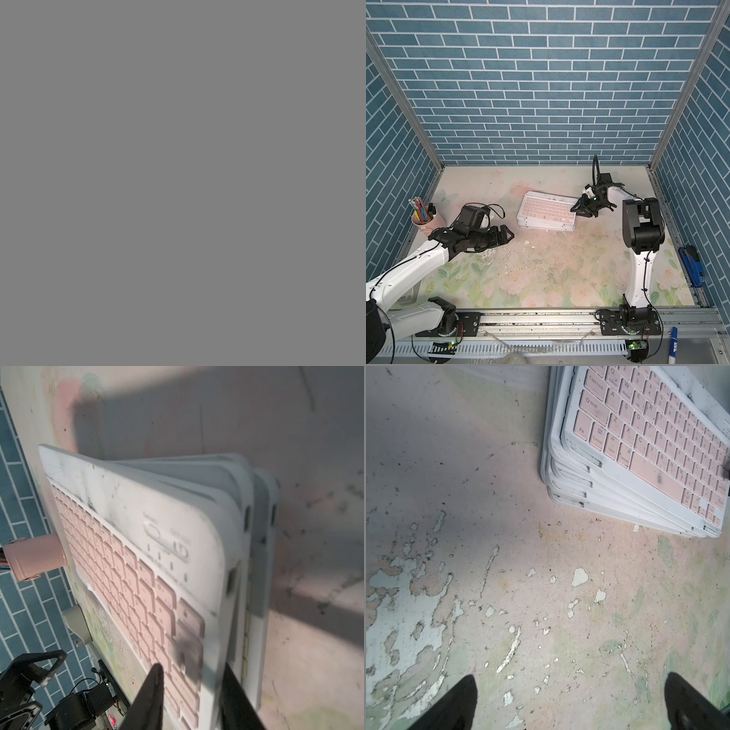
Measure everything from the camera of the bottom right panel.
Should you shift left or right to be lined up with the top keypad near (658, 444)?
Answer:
Right
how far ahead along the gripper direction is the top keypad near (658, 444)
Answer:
175 millimetres
